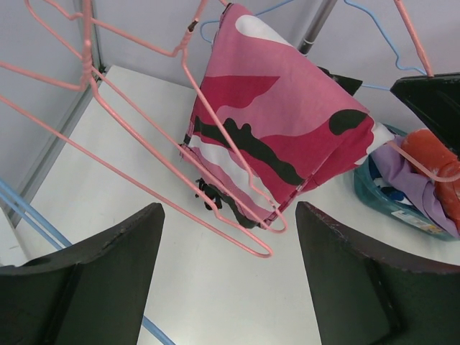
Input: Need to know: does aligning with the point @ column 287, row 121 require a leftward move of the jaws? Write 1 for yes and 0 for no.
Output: 0
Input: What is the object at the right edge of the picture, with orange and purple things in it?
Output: It is a teal tub or basket holding what looks like laundry.
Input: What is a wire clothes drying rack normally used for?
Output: Hanging wet laundry to dry
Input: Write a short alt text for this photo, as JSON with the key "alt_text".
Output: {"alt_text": "A folded red, pink and black patterned cloth on a white surface, seen past pink and blue rods and two dark gripper fingers."}
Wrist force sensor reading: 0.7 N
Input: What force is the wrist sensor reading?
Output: The wrist force sensor reads 0.7 N.
